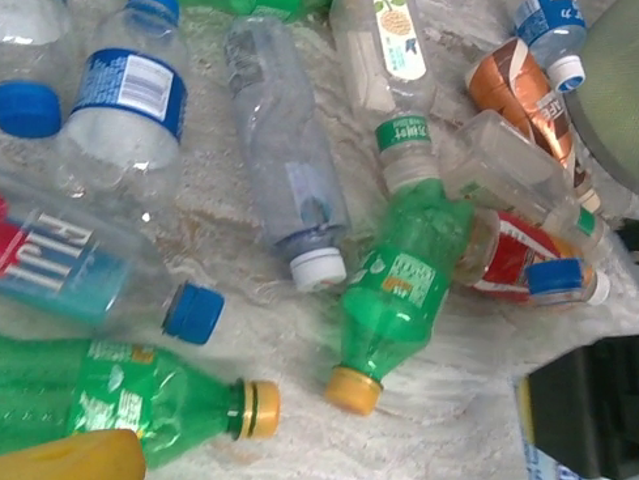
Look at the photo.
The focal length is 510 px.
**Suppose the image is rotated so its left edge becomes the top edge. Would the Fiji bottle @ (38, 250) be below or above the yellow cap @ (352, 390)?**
above

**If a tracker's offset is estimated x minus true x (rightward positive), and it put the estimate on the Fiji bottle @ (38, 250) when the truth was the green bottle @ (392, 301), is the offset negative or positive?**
negative

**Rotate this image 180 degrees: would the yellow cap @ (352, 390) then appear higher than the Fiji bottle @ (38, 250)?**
yes

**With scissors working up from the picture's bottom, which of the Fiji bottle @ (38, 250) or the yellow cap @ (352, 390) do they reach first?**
the yellow cap

